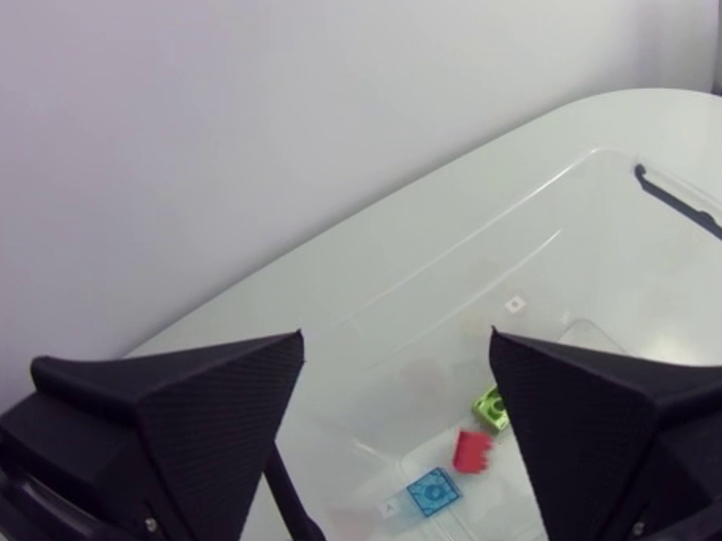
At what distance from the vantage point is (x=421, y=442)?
288 mm

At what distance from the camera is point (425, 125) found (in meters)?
0.494

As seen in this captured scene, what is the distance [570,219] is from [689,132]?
19.37 inches

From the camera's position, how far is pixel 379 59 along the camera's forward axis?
0.404 metres

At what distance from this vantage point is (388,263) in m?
0.444

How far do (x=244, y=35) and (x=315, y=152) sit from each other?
184mm

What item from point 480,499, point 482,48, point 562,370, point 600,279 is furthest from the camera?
point 482,48

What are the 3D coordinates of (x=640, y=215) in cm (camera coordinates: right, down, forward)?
(19.6, -3.6, 19.5)

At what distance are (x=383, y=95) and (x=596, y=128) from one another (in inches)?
14.23

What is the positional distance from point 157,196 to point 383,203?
0.321 metres

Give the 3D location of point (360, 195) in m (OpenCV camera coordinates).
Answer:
(-0.002, -0.112, 0.526)

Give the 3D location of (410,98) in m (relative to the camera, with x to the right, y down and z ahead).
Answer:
(0.066, -0.239, 0.456)

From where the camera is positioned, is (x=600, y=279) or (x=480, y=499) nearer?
(x=480, y=499)

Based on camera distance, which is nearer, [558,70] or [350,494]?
[350,494]

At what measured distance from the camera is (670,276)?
27.4cm

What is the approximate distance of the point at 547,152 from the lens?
18.62 inches

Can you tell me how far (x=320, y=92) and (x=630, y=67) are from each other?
0.740 m

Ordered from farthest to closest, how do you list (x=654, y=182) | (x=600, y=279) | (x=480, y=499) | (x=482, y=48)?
1. (x=482, y=48)
2. (x=600, y=279)
3. (x=480, y=499)
4. (x=654, y=182)

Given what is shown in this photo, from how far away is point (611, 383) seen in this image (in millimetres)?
49

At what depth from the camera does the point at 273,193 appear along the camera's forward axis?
18.54 inches

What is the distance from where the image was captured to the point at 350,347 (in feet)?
0.617

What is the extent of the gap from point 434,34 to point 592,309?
0.399 metres
